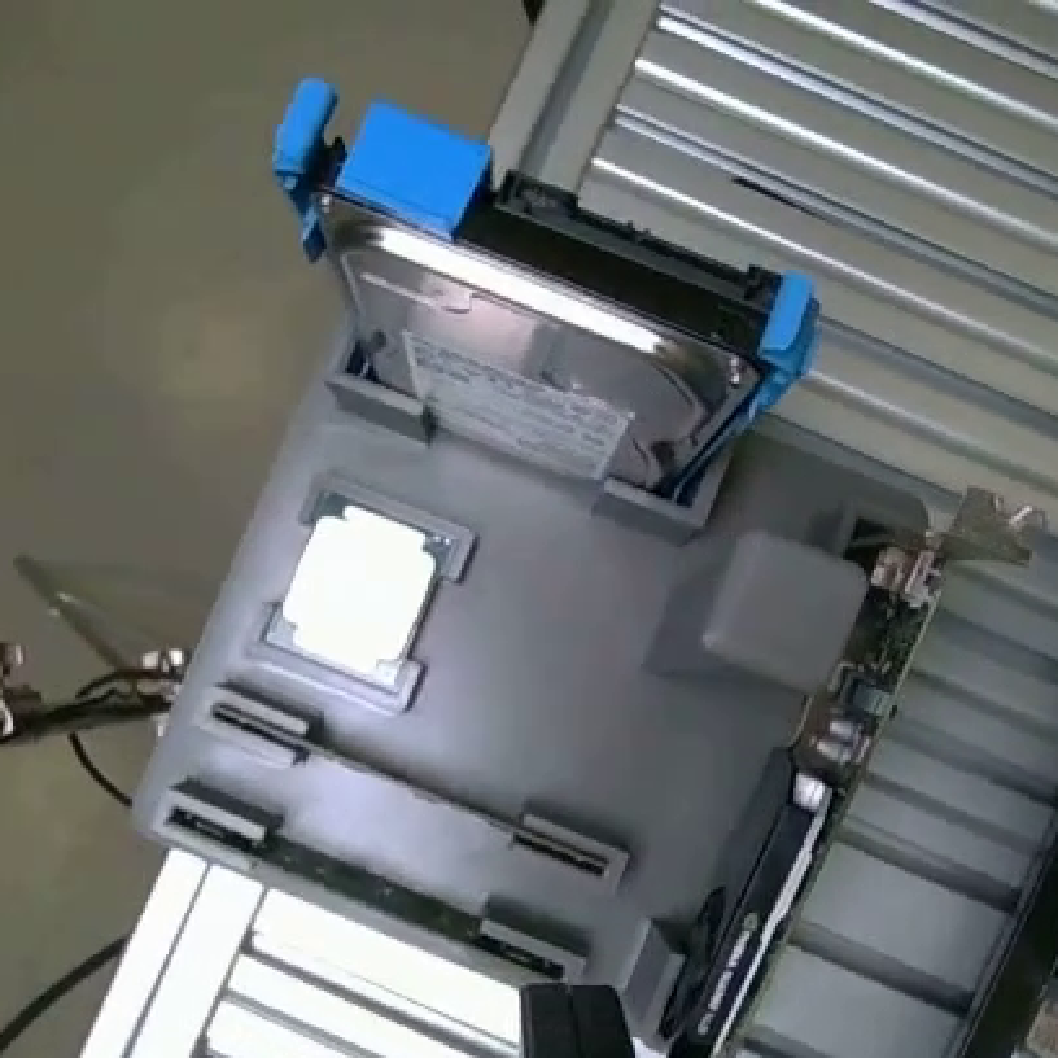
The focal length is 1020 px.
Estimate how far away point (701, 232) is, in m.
0.364
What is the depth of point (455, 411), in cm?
31.4
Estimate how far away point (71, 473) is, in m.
1.221
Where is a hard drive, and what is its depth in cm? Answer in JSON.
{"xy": [597, 351], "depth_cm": 21.7}
